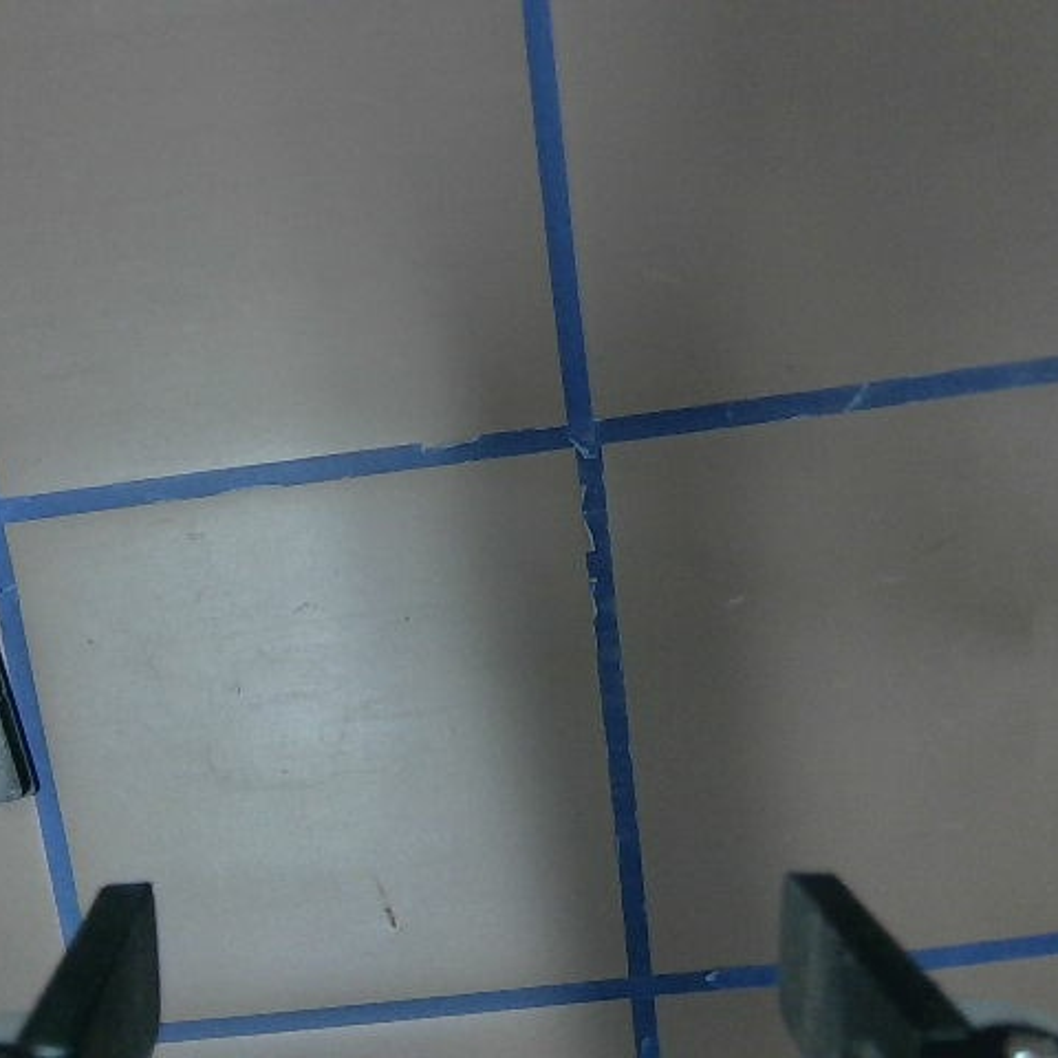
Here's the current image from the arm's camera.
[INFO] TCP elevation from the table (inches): 9.9
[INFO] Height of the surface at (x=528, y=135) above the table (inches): 0.0
